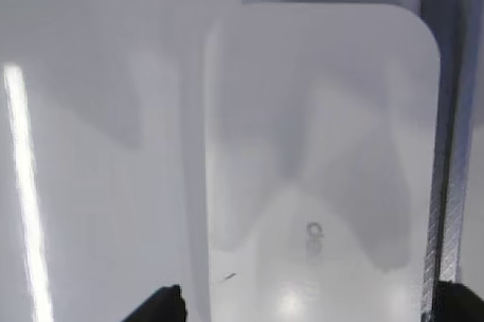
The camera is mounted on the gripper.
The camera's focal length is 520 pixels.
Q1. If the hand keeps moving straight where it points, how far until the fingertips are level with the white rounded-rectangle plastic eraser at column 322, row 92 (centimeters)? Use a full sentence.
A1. Along where the gripper points, the separation between its tips and the white rounded-rectangle plastic eraser at column 322, row 92 is 3.6 centimeters.

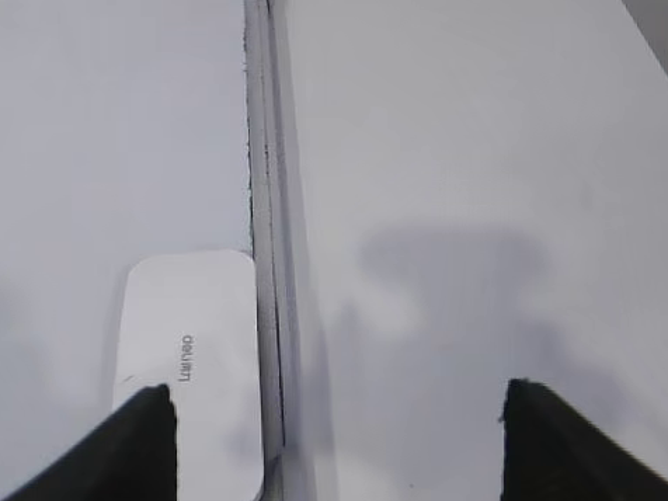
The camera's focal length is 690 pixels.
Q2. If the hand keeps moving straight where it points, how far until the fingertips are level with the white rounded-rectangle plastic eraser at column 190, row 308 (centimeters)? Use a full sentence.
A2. Along where the gripper points, the separation between its tips and the white rounded-rectangle plastic eraser at column 190, row 308 is 18.7 centimeters.

